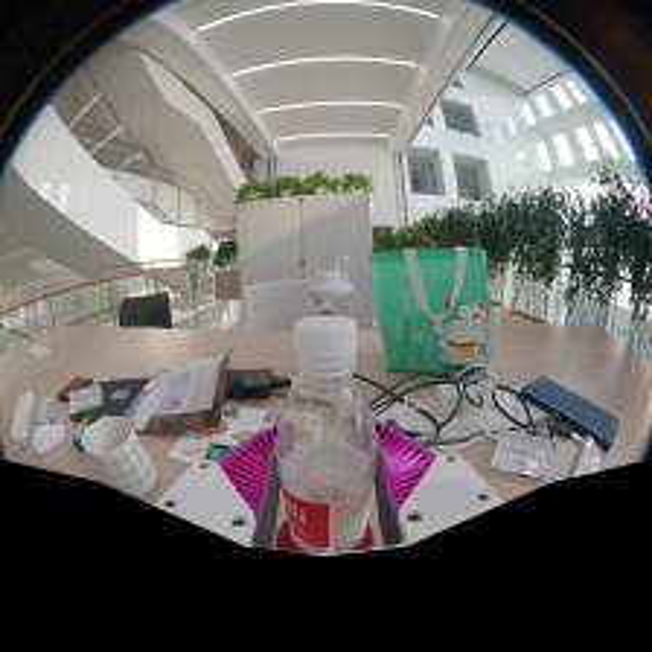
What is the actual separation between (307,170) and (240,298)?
574.7 centimetres

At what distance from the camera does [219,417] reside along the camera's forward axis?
1.061 ft

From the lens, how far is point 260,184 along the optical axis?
100.71 inches

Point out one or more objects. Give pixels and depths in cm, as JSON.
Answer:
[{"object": "light wooden counter", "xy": [181, 344], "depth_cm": 69.8}, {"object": "green tote bag", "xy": [432, 304], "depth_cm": 44.6}]

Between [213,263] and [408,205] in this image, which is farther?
[408,205]

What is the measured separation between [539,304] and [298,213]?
2.824m

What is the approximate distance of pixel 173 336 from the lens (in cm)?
78.9

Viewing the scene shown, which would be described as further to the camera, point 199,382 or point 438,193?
point 438,193

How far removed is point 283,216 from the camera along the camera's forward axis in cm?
253.6

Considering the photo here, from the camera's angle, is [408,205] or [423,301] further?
[408,205]

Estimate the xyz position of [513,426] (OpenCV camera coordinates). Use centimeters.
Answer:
(27.9, 15.3, 27.9)

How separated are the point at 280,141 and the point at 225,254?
19.735 ft

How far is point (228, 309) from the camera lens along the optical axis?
3194 mm

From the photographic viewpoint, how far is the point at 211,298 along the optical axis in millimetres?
3028

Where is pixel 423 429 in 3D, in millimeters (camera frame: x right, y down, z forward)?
(132, 144, 311)

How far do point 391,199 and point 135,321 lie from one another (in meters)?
7.101

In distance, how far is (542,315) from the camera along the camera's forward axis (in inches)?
77.58

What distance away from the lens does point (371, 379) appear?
443 millimetres
